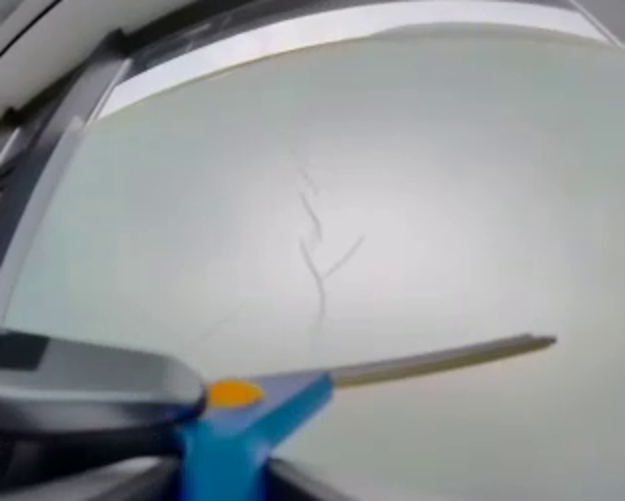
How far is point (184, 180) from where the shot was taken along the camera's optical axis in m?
0.553

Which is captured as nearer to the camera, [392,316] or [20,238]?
[392,316]

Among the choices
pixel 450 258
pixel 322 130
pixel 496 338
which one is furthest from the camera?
pixel 322 130

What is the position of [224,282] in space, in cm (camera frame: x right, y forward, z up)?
(-12.4, 41.8, -4.4)

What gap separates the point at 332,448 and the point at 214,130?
616mm

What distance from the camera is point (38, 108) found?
1.224m

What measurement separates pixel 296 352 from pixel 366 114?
1.389ft

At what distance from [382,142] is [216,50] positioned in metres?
0.838

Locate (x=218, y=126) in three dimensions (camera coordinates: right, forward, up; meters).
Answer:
(-0.186, 0.619, 0.271)

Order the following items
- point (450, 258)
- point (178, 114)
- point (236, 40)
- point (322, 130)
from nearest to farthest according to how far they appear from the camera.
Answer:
point (450, 258) < point (322, 130) < point (178, 114) < point (236, 40)

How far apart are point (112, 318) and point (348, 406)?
15.77 inches

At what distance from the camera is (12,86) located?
1.089 meters

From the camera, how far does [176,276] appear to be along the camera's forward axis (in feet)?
1.441

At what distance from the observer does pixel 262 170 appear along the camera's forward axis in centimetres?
52.0

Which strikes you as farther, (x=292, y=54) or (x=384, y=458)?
(x=292, y=54)

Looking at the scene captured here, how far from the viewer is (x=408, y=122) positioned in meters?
0.517

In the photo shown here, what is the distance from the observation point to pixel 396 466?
0.271 metres

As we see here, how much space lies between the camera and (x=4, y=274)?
522mm

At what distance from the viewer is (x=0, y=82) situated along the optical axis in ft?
3.428

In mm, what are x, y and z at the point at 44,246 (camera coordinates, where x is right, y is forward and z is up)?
(-667, 575, 45)

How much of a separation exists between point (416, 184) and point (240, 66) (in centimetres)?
56.9

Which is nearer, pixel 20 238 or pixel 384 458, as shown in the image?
pixel 384 458

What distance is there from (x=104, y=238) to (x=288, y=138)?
0.415 metres
